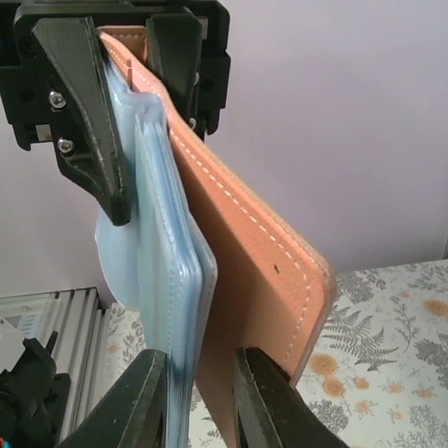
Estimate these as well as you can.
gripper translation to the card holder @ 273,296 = 1.4 cm to the right; 2.4 cm up; 0.3 cm back
